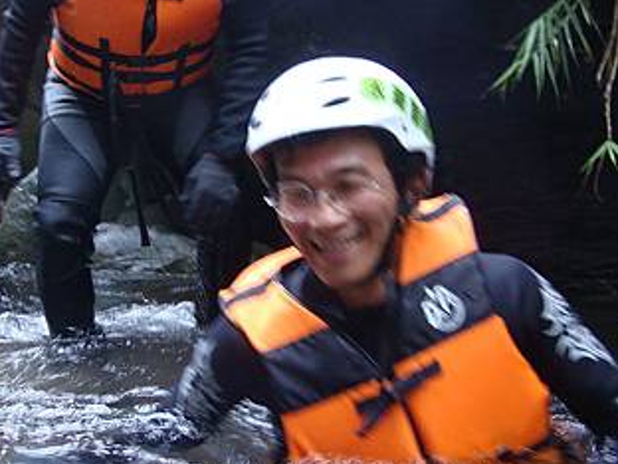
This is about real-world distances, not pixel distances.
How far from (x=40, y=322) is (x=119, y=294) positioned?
29.9 inches

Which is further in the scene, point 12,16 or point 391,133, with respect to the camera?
point 12,16

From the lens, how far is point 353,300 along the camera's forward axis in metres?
2.24

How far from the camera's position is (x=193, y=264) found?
5.91 m

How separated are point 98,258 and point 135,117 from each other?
2.38 metres

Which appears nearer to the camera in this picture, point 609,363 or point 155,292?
point 609,363

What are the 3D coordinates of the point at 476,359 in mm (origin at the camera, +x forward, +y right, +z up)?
(2090, 345, -265)

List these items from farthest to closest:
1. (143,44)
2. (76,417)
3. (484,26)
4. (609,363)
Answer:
(484,26) → (143,44) → (76,417) → (609,363)

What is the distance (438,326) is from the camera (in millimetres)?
2119

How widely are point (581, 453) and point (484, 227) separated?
2.70 meters

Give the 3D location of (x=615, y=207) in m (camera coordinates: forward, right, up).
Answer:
(4.59, 1.37, 0.11)

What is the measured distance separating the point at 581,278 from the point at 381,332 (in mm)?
2783

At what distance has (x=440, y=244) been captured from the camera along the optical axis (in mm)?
2219

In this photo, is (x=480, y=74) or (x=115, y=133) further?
(x=480, y=74)

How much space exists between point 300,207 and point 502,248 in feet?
9.72

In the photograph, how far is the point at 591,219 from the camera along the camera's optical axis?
466 cm

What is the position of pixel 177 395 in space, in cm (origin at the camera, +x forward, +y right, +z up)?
(229, -31, -38)

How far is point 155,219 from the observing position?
6.41 metres

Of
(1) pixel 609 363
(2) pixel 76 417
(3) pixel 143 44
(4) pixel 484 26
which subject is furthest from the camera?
(4) pixel 484 26

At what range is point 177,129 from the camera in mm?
3885

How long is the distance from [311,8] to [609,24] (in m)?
1.50

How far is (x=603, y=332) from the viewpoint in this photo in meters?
4.06

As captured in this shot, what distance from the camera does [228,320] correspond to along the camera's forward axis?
7.43 feet
